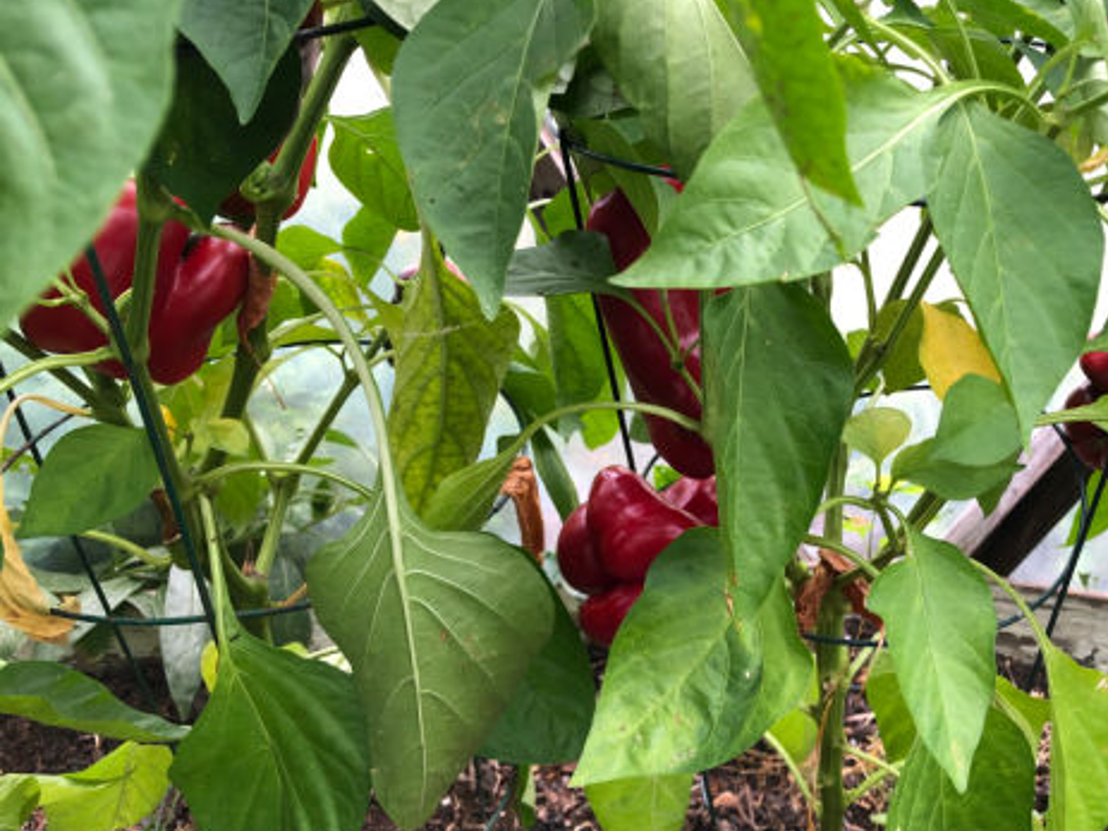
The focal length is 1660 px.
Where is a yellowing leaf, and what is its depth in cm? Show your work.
Pixel: (951, 350)
Endpoints: (922, 305), (996, 381)
Size in the image = √((996 - 922)² + (381 - 305)²) = 106 px
Actual size ≈ 4.8 cm
Distance from the camera = focal length · actual size / size in the image = 1660 · 4.8 / 106 = 75.2 cm
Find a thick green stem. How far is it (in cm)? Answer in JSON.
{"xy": [831, 719], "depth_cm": 80.4}
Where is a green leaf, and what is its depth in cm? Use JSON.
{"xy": [486, 104], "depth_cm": 54.6}
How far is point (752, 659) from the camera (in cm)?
63.8
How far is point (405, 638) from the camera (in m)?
0.634
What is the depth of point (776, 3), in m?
0.363
